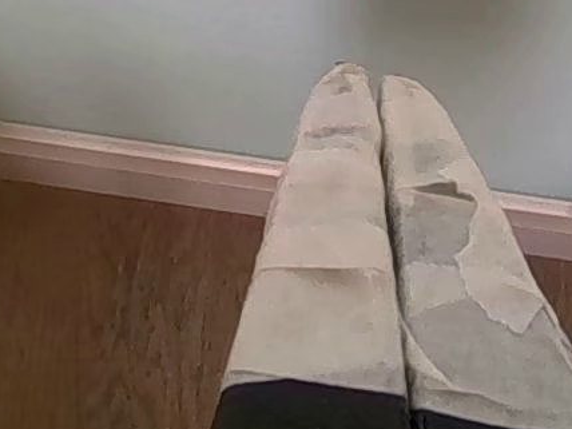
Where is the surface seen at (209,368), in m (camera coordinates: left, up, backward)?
(0.065, -0.127, -0.741)

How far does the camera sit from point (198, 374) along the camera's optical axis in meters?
0.739

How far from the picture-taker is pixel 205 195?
0.772 metres

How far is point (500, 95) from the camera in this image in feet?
1.804

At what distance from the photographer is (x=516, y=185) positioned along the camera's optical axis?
0.668m

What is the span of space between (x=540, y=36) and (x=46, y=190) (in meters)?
0.485

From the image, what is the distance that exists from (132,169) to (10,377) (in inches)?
7.92

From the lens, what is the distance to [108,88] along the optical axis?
2.066 feet

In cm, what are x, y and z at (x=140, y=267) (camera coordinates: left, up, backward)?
(12.8, -4.5, -77.0)

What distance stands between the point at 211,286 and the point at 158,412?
0.114 m

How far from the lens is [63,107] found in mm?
673

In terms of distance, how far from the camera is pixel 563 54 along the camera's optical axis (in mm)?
494

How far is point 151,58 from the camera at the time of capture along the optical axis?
581mm

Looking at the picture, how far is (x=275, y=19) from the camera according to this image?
50.9 centimetres

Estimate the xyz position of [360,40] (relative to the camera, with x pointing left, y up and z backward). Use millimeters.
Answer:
(-45, 106, -516)
